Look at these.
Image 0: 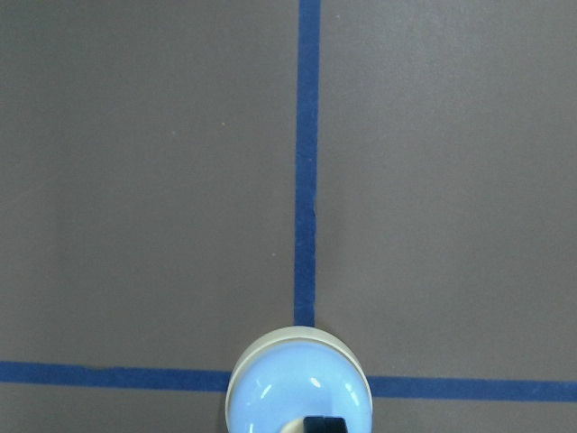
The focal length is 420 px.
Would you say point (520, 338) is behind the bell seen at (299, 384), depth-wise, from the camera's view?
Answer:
yes
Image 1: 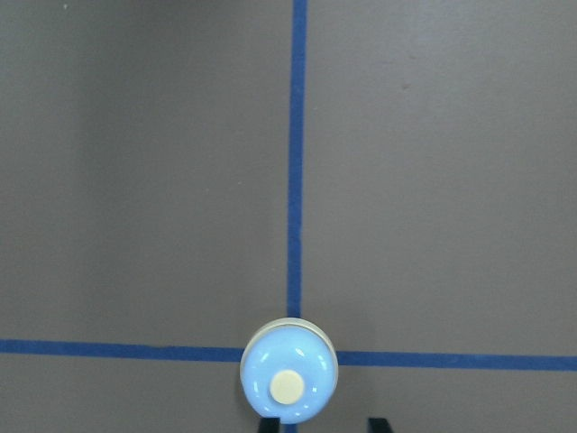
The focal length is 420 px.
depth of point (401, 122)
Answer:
about 28.3cm
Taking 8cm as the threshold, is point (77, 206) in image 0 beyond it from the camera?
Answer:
yes
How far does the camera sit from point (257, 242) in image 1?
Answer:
about 28.6cm
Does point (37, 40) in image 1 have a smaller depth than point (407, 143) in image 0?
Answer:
no
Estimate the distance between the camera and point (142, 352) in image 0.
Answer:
about 19.3cm
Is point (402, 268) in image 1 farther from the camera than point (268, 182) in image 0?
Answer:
yes
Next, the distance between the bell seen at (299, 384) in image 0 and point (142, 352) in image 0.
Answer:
about 7.9cm
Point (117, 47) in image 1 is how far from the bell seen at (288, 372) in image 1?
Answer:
about 24.9cm
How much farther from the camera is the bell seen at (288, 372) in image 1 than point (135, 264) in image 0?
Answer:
4.9cm
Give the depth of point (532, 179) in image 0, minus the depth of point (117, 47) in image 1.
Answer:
-10.3cm
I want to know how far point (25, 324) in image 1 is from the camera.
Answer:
about 29.4cm
